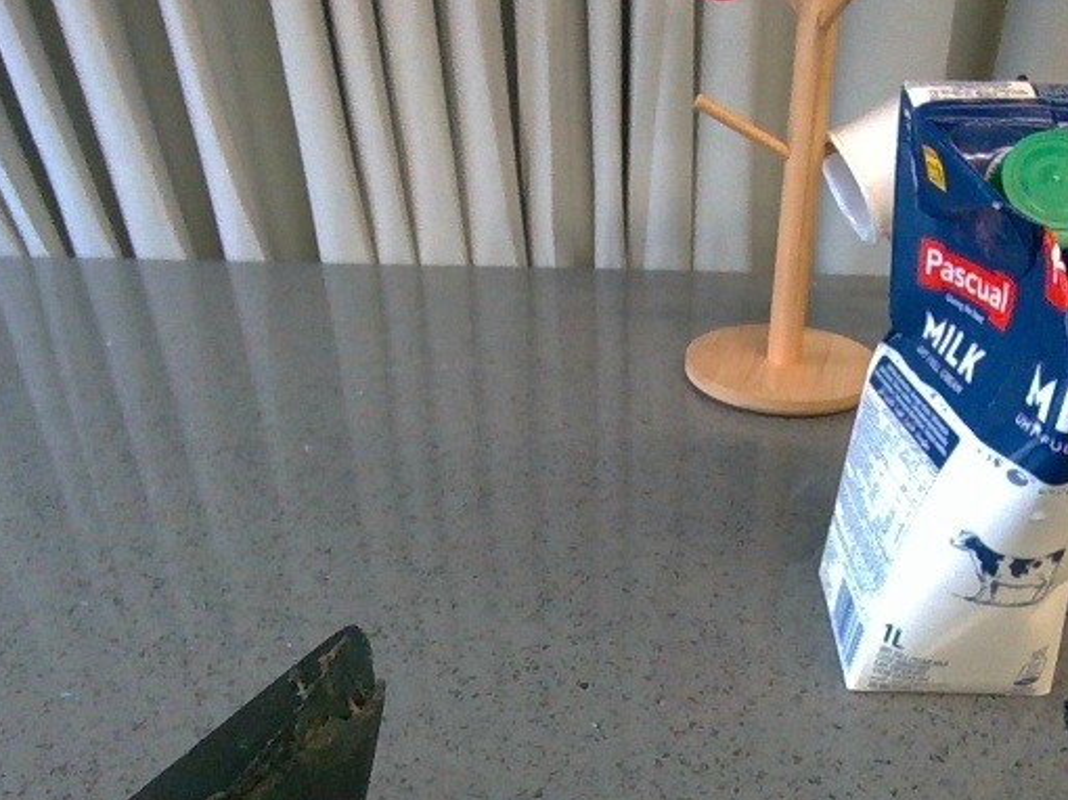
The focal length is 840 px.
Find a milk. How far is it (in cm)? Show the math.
Pixel: (981, 390)
Endpoints: (937, 692), (1040, 87)
Size in the image = sqrt((1040 - 937)^2 + (692 - 87)^2) = 614 px
Actual size ≈ 19.6 cm
Depth = focal length * actual size / size in the image = 840 * 19.6 / 614 = 26.8 cm
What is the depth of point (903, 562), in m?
0.271
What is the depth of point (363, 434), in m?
0.468
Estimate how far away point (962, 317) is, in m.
0.252
